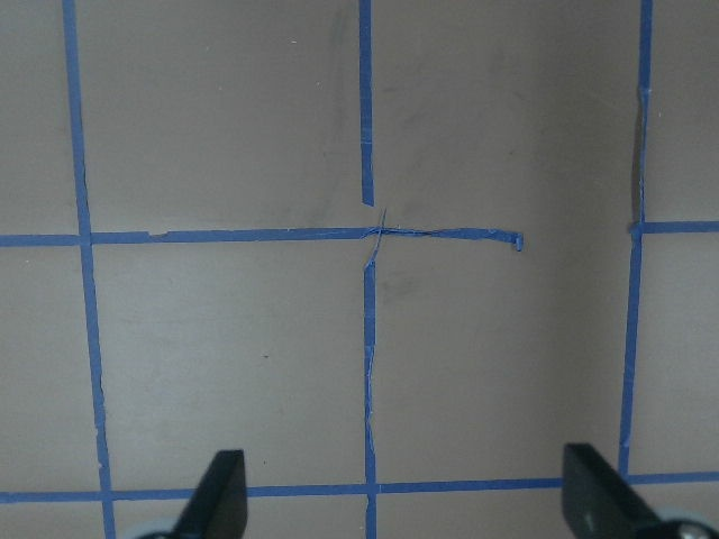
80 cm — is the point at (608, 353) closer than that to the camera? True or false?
true
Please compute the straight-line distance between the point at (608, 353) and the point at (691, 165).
18.0 cm
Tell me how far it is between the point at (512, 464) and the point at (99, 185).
44.8 cm
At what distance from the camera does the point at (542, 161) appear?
44.9 cm
